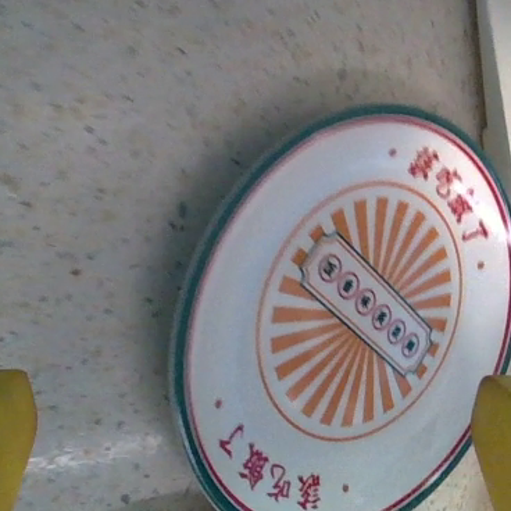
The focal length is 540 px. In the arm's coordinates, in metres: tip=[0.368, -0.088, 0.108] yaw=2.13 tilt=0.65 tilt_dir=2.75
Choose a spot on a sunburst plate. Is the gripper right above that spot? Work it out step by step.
Sunburst plate: at (349, 317)
Going straight down, the gripper lands at: (99, 282)
Error right in the picture ≈ 0.102 m
Error up in the picture ≈ -0.027 m
Picture right, in the arm's axes = (cos(yaw), sin(yaw)) = (cos(2.13), sin(2.13)) = (-0.531, 0.848)
Picture up, in the arm's axes = (-sin(yaw), cos(yaw)) = (-0.848, -0.531)
Move = error right × picture right + error up × picture up = 0.102 × (-0.531, 0.848) + (-0.027) × (-0.848, -0.531) = (-0.031, 0.101) m
New position = tip + move = (0.368, -0.088) + (-0.031, 0.101) = (0.337, 0.013) m
Length of the move = √((-0.031)² + 0.101²) = 0.106 m
Lined up (within 0.02 m)? 0.106 ≥ 0.02, so no
